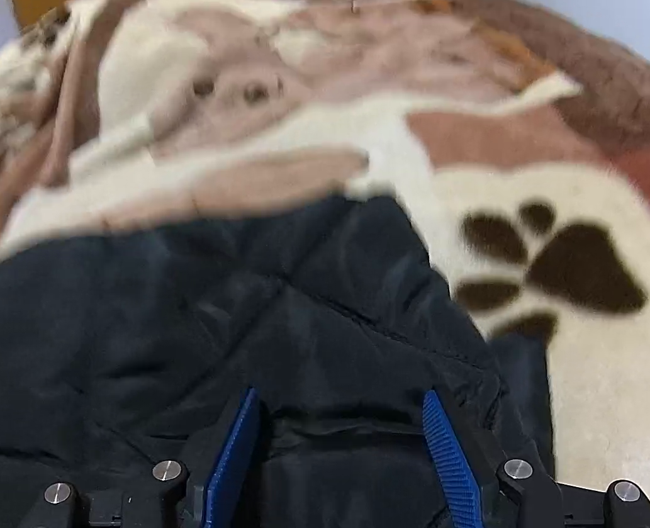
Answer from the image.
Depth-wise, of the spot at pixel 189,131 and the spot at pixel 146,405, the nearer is the spot at pixel 146,405.
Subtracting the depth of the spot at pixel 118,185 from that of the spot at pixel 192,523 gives -34.6 centimetres.
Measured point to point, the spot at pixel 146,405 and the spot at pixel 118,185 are 36.3 centimetres apart.
